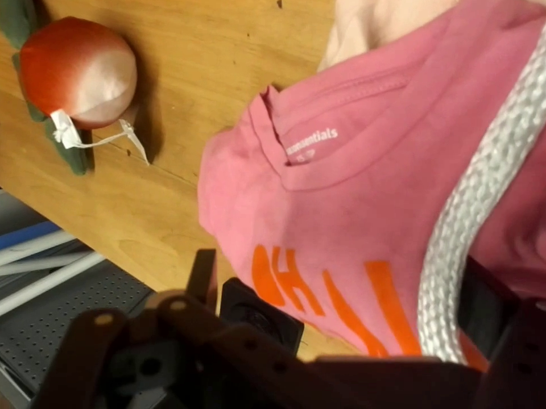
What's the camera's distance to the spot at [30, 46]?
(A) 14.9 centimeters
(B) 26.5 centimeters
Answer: (B) 26.5 centimeters
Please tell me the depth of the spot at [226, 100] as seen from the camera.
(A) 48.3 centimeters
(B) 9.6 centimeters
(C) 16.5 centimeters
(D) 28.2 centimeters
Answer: (D) 28.2 centimeters
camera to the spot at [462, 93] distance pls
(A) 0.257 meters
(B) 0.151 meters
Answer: (B) 0.151 meters
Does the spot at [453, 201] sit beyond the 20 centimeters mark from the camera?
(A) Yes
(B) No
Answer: (B) No
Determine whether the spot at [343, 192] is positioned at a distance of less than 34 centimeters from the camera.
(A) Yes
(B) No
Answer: (A) Yes
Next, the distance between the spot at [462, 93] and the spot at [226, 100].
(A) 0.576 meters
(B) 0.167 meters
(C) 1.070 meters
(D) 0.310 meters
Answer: (B) 0.167 meters
